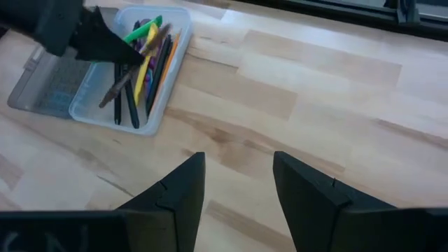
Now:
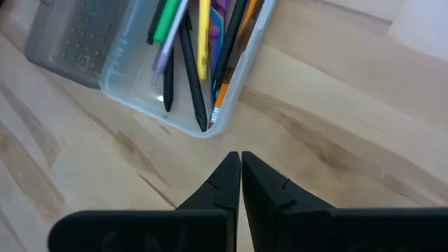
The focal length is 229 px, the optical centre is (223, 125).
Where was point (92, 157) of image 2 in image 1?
[55, 171]
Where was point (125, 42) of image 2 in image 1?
[88, 86]
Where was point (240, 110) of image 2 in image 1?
[165, 120]
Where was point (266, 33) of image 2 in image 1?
[177, 77]
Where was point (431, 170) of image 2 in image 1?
[263, 132]
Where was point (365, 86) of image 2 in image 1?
[230, 97]
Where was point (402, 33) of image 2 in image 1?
[243, 71]
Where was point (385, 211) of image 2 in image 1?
on the gripper
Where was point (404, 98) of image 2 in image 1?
[248, 101]
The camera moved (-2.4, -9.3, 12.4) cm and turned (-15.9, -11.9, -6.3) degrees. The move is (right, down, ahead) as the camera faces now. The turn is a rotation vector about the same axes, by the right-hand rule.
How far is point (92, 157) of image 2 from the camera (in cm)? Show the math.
Match in image 1: (55, 171)
Lens distortion: small
With the camera's turn undone = (55, 171) rotated by (15.9, 11.9, 6.3) degrees = (120, 91)
Disparity in y = 91 - 157 = -66 px
Pixels from centre = 91 - 125 = -34 px
Depth = (focal length * move down - pixels from centre * move ahead) / disparity = (229 * (-9.3) - (-34) * 12.4) / (-66) = (-2129.7 - (-421.6)) / (-66) = -1708.1 / (-66) = 25.9 cm
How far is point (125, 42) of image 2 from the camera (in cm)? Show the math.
Match in image 1: (88, 86)
Lens distortion: small
With the camera's turn undone = (88, 86) rotated by (15.9, 11.9, 6.3) degrees = (145, 10)
Disparity in y = 10 - 42 = -32 px
Pixels from centre = 10 - 125 = -115 px
Depth = (focal length * move down - pixels from centre * move ahead) / disparity = (229 * (-9.3) - (-115) * 12.4) / (-32) = (-2129.7 - (-1426)) / (-32) = -703.7 / (-32) = 22.0 cm
